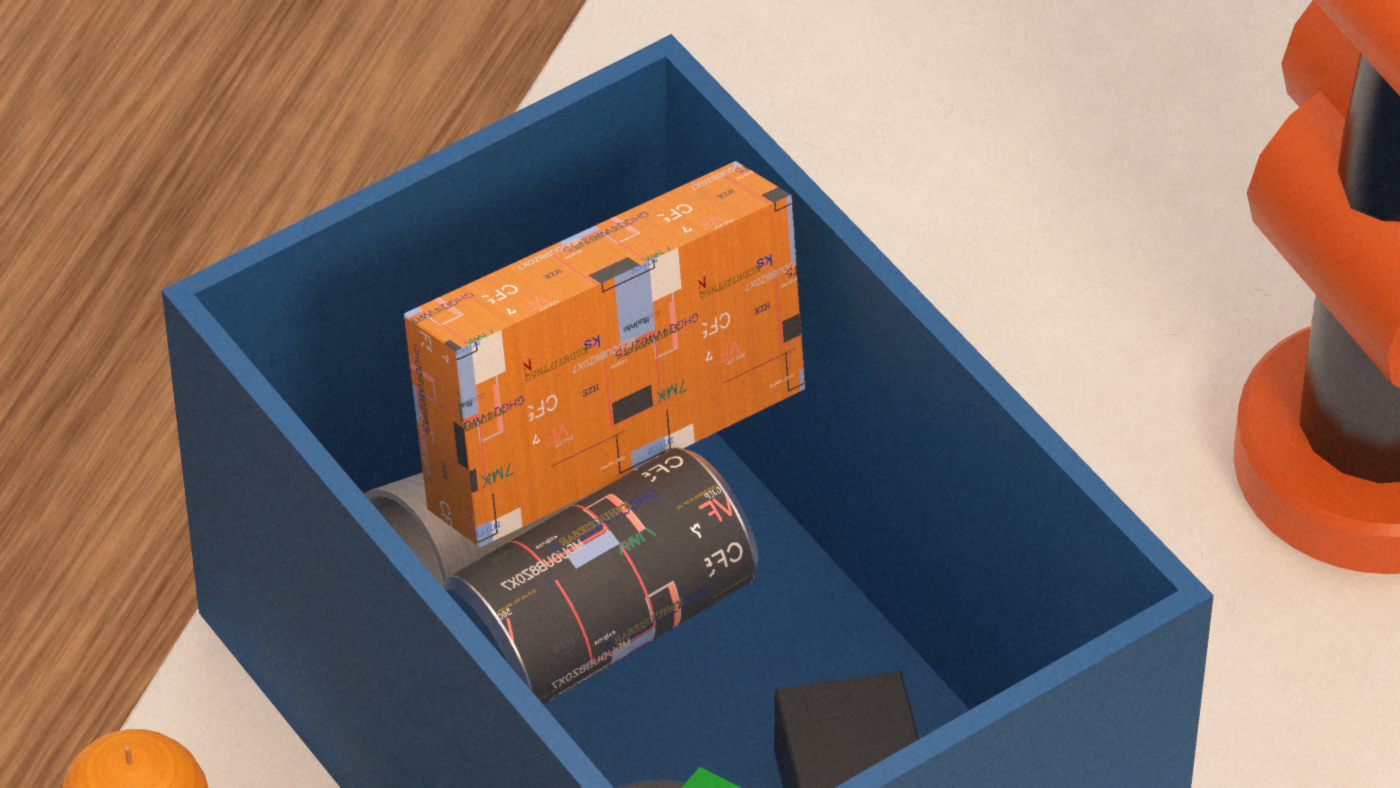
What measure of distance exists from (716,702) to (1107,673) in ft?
0.96

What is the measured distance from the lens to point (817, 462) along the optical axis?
2.42m

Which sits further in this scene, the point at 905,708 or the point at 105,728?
the point at 105,728

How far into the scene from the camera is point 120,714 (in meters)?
3.27

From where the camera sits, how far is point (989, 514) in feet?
7.50

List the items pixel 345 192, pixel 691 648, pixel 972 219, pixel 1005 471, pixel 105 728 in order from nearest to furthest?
pixel 1005 471 → pixel 691 648 → pixel 972 219 → pixel 105 728 → pixel 345 192

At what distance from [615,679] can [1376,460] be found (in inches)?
13.98

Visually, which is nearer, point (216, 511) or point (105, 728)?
point (216, 511)

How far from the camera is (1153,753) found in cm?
222.3

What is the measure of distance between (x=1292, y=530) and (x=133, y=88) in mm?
1345

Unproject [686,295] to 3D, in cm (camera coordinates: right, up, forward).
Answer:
(-0.6, 4.1, 226.5)

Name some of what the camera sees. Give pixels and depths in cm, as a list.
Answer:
- can [610, 572]: 224.5 cm

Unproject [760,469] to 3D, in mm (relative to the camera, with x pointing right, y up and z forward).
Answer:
(28, -35, 2477)

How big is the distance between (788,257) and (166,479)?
3.794ft

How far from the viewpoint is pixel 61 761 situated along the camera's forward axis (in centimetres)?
324.2

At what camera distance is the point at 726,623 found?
2430 millimetres

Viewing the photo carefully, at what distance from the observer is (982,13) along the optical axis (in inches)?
105.52

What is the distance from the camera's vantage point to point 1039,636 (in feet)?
7.55
